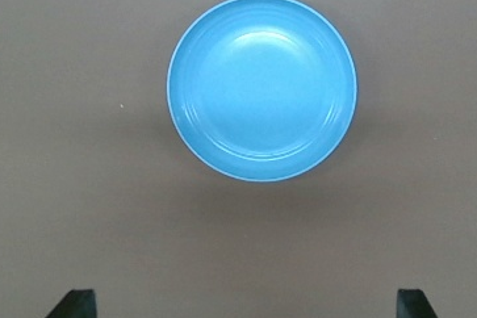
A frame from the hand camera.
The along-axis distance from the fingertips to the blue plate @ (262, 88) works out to 392 millimetres.
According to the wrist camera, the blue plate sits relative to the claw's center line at 49 millimetres up.
